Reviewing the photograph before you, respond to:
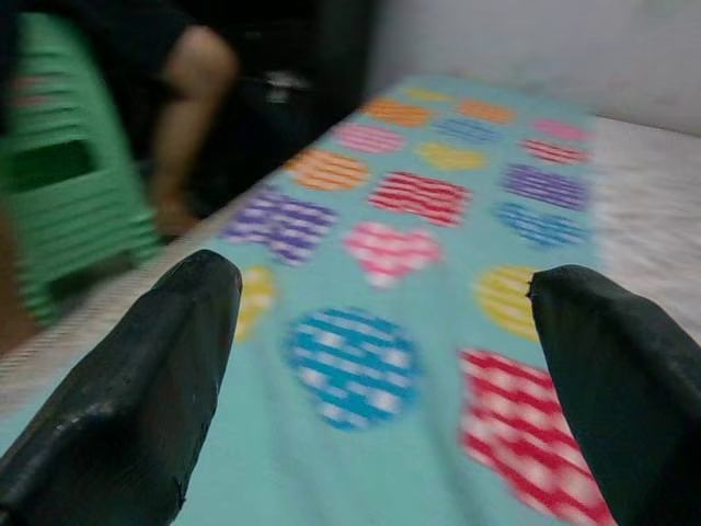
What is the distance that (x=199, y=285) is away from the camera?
79 millimetres

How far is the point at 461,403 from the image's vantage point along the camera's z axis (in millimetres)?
356

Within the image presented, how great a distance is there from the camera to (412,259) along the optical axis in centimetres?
51.8

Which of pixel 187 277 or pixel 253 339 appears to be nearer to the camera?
pixel 187 277

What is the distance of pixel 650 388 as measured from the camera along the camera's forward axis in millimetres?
64

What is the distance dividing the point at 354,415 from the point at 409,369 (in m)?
0.069

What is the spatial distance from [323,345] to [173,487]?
326 mm

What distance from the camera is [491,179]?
0.733 metres

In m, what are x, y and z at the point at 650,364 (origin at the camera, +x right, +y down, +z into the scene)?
(0.044, 0.015, 0.064)

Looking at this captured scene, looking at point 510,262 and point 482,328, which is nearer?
point 482,328

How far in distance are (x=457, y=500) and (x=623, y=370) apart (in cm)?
26.5

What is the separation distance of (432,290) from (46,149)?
765 mm

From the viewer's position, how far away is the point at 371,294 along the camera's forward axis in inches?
17.99

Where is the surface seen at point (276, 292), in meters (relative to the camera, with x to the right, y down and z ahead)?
(-0.072, 0.032, 0.442)

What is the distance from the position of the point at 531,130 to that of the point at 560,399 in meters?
0.982

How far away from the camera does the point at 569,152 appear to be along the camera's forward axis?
2.882 feet

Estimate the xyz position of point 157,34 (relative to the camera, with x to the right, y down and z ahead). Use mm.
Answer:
(-365, -431, 846)

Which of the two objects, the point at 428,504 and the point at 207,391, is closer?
the point at 207,391

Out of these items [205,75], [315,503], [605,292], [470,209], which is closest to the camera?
[605,292]

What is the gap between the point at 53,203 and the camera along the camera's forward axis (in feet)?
2.734

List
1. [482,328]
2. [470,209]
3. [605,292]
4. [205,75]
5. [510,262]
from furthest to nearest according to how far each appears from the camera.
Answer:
[205,75] → [470,209] → [510,262] → [482,328] → [605,292]

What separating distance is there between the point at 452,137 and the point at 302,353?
628mm

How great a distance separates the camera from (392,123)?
88.6 centimetres
